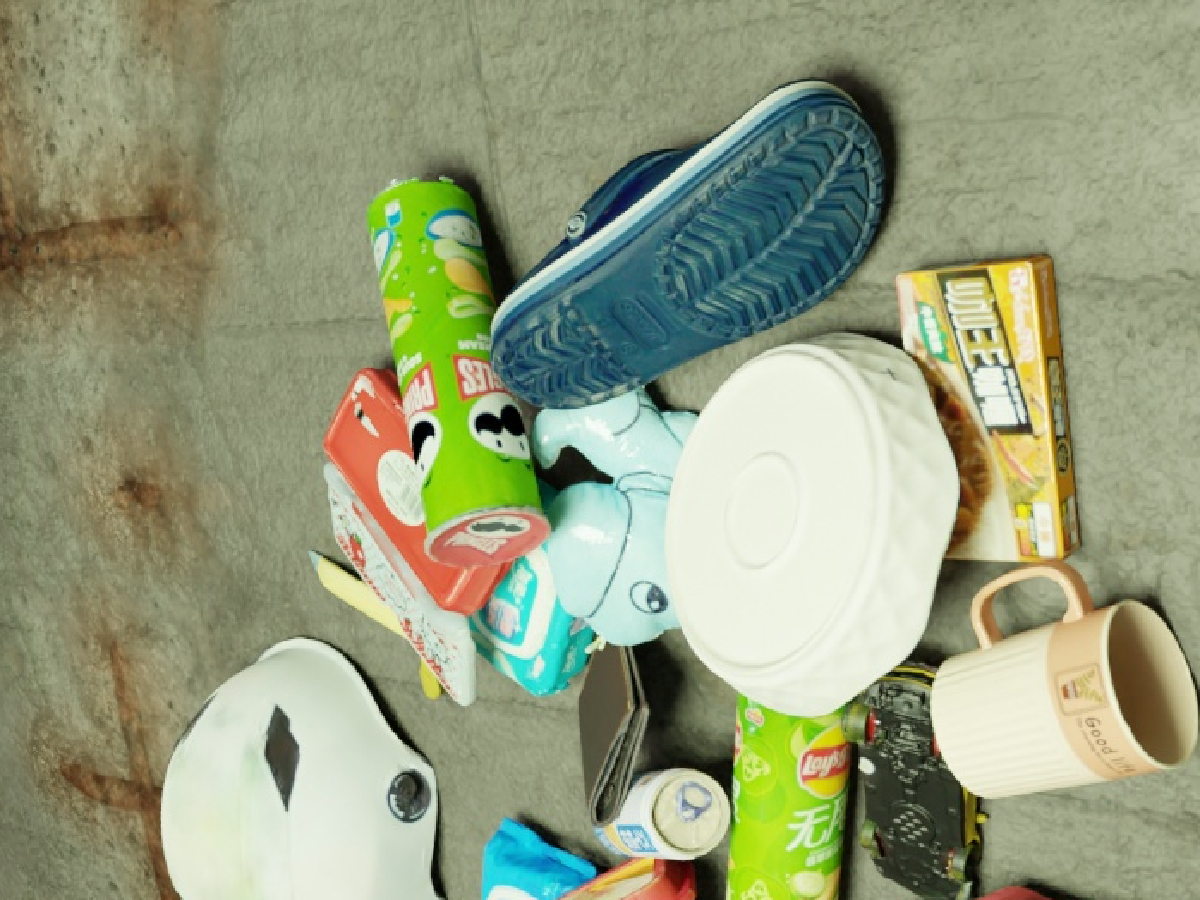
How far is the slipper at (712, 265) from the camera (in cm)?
85.8
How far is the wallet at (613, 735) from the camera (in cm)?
98.2
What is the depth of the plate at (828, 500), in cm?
83.5
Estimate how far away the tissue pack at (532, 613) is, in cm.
102.3
